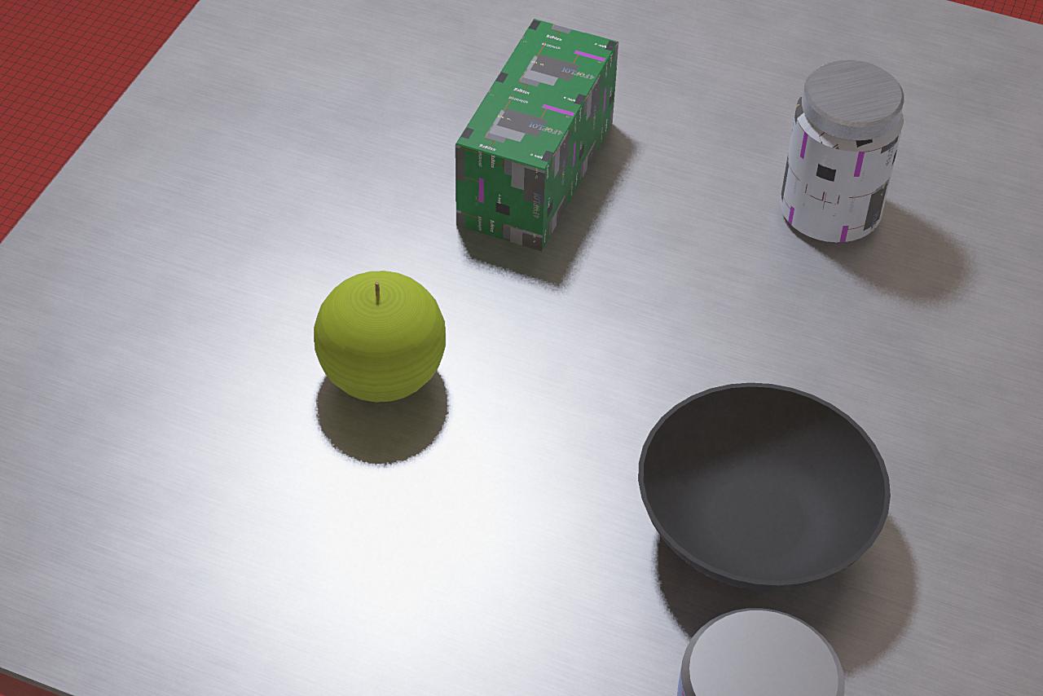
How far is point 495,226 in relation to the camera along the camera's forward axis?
121.1 cm

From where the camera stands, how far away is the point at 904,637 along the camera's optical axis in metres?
1.027

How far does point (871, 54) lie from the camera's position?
134.8 centimetres

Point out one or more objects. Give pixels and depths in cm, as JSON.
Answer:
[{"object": "bowl", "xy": [763, 486], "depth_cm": 108.8}]

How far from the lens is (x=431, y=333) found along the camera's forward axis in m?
1.092

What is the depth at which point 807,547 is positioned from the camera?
106.0cm

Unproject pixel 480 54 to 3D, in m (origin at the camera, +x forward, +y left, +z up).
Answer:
(1.339, 0.029, 0.210)

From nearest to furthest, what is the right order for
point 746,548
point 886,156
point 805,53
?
point 746,548 → point 886,156 → point 805,53

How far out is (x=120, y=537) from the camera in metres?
1.060

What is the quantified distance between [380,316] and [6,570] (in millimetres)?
253

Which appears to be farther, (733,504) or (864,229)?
(864,229)

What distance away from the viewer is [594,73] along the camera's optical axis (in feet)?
3.991

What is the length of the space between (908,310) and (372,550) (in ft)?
1.243

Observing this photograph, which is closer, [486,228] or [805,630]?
[805,630]

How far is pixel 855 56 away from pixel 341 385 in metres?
0.484

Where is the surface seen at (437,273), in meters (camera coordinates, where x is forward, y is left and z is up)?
(1.198, 0.053, 0.048)

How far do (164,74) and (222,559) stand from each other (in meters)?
0.418

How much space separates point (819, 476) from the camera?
1085 millimetres
